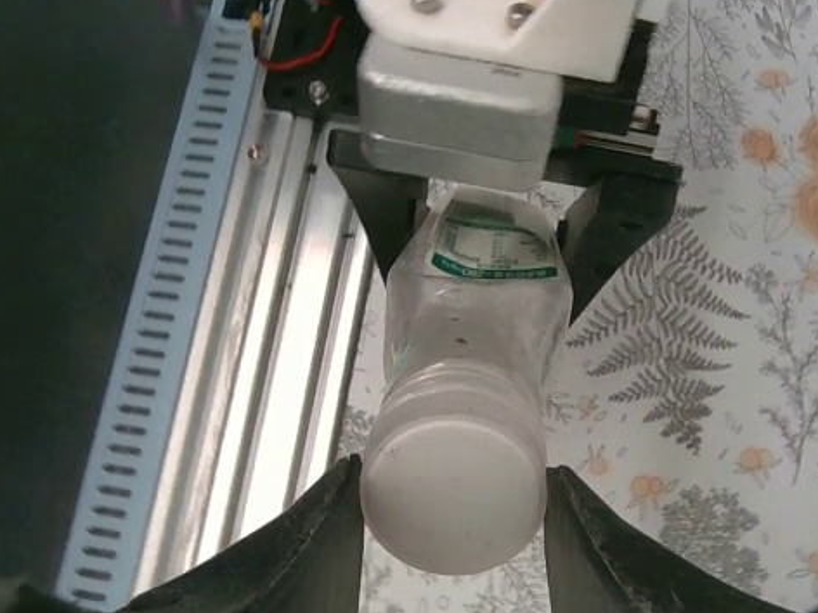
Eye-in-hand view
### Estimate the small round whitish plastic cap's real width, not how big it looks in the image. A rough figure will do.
The real-world width of the small round whitish plastic cap is close to 37 millimeters.

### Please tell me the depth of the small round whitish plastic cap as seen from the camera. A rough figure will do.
Measured from the camera, the small round whitish plastic cap is 135 millimeters away.

